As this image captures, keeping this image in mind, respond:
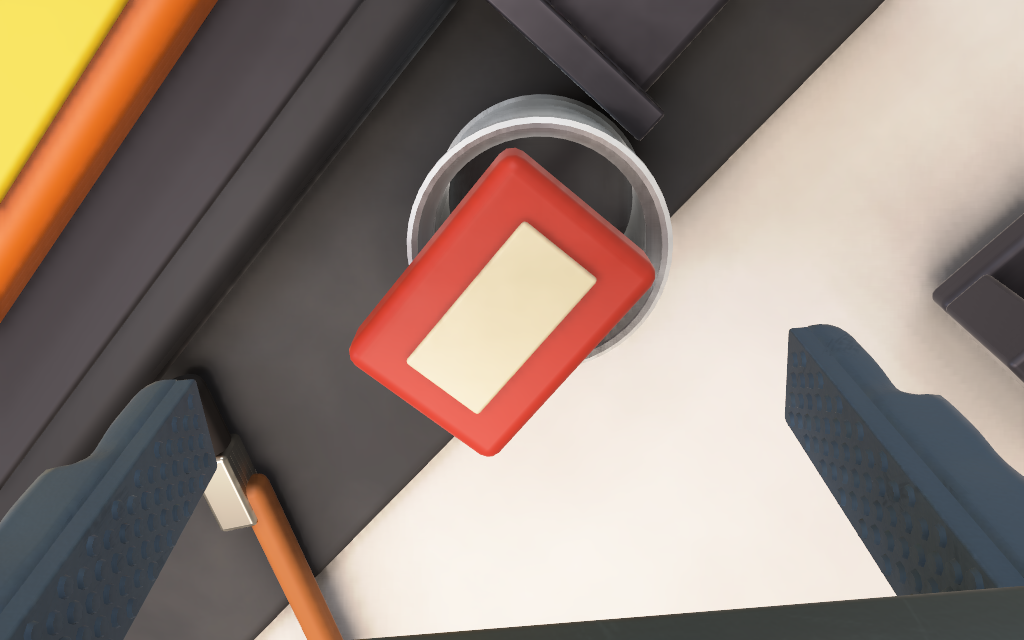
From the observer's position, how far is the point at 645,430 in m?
0.299

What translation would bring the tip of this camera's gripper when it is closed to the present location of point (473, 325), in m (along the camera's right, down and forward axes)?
(-0.006, -0.014, 0.033)

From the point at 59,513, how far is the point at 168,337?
0.149 m

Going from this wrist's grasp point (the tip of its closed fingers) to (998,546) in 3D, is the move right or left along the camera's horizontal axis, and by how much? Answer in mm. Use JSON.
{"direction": "right", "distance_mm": 59}

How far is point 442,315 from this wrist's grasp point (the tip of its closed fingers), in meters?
0.040

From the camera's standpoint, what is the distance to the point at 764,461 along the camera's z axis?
30.2 centimetres

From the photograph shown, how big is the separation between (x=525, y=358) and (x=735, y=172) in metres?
0.106

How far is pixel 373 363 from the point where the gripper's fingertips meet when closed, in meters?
0.049

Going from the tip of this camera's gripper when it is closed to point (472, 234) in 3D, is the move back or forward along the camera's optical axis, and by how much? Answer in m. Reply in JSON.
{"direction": "forward", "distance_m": 0.028}

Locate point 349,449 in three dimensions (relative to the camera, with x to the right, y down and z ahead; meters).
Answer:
(-0.057, 0.045, 0.297)

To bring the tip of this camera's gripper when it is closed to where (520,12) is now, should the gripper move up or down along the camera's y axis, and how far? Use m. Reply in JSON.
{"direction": "up", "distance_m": 0.093}

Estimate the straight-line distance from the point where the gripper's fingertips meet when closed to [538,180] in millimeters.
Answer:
53

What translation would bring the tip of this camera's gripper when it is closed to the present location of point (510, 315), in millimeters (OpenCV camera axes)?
(3, -16, 32)

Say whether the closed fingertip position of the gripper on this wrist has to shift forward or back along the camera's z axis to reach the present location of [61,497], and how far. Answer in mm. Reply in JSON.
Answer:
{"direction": "back", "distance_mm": 40}

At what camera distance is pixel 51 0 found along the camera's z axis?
0.626 ft

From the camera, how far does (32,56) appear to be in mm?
196

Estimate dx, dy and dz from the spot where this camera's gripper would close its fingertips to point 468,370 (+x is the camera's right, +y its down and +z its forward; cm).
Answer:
(-0.7, -0.3, 3.7)

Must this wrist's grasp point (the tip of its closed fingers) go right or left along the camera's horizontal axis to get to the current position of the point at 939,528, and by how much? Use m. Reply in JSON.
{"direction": "right", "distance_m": 0.056}

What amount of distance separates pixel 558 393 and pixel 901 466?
0.602 ft

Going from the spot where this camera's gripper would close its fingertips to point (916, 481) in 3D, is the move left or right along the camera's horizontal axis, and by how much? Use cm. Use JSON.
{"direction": "right", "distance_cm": 5.6}
